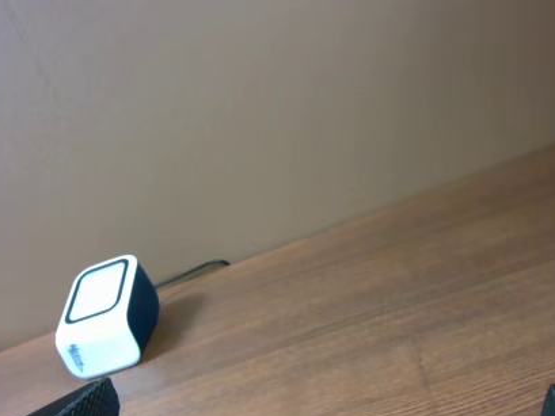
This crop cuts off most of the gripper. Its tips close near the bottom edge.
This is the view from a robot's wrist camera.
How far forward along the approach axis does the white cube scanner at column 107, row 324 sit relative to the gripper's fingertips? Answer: The white cube scanner at column 107, row 324 is 31.6 centimetres ahead.
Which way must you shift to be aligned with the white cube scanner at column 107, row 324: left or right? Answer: The answer is left.
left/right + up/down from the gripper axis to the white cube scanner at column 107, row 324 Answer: It's 23.8 centimetres left and 20.3 centimetres down.
